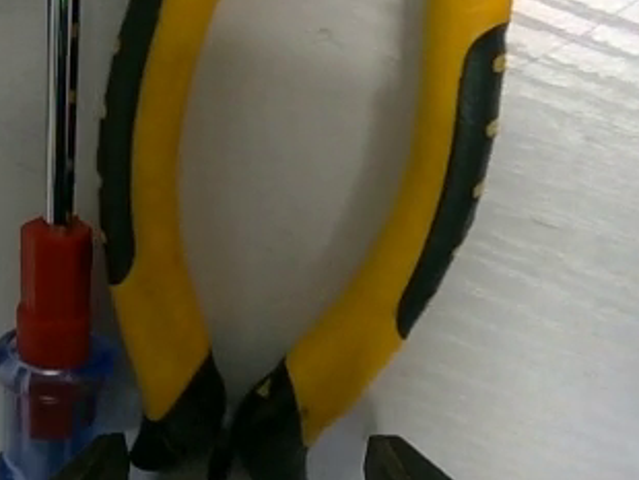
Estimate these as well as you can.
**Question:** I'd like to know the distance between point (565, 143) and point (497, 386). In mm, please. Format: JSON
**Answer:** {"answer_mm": 45}

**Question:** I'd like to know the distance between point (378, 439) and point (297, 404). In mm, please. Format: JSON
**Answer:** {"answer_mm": 15}

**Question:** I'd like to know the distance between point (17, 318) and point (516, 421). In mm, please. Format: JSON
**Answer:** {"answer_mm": 92}

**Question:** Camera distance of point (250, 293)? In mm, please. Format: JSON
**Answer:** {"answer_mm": 142}

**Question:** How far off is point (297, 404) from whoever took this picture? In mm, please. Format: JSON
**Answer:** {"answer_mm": 136}

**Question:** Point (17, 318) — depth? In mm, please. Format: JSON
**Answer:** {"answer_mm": 131}

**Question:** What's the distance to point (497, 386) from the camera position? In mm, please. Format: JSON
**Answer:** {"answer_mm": 149}

